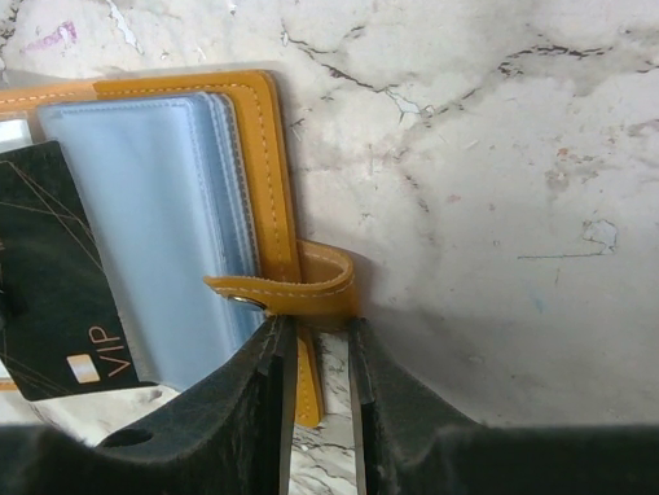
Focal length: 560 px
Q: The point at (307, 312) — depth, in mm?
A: Roughly 143 millimetres.
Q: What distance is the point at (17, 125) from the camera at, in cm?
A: Roughly 16.1 centimetres.
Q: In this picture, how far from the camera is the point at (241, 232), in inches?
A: Roughly 5.7 inches.
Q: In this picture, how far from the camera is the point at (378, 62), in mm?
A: Roughly 121 millimetres.
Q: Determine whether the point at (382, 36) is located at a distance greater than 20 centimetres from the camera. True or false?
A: False.
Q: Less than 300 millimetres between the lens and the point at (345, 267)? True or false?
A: True.
